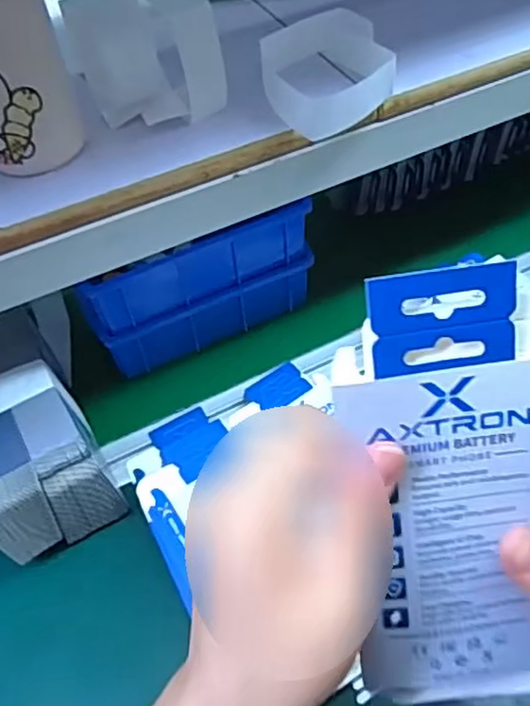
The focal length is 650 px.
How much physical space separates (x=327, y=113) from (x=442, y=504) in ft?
0.853

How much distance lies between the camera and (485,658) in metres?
0.263

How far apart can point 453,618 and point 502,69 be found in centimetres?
36.7

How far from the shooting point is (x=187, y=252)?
0.513 meters

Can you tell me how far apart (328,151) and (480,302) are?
1.015 ft

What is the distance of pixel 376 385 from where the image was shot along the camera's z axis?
21.9cm

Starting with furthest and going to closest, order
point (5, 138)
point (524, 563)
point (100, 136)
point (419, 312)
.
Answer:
point (100, 136)
point (5, 138)
point (524, 563)
point (419, 312)

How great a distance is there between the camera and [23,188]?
0.396 meters

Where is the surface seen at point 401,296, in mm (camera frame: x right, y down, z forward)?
(43, -18, 204)

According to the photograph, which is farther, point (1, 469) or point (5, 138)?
point (1, 469)

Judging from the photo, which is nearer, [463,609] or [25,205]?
[463,609]

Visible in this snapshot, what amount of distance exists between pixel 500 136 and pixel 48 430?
1.807 ft

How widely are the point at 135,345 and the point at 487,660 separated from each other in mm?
370

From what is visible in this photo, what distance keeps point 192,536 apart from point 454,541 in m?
0.096

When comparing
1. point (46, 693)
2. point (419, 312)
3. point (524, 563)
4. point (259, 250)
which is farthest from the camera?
point (259, 250)

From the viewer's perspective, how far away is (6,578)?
1.608ft

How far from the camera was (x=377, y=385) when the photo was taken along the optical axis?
0.219 meters

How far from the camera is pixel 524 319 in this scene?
0.215 metres

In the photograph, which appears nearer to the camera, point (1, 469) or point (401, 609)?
point (401, 609)

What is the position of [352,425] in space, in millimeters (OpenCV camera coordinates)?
(30, 24, 224)

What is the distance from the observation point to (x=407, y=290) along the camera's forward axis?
203 millimetres

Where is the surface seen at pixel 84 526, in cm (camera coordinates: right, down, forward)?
(-13.1, 12.5, 49.8)

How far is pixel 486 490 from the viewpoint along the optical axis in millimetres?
237
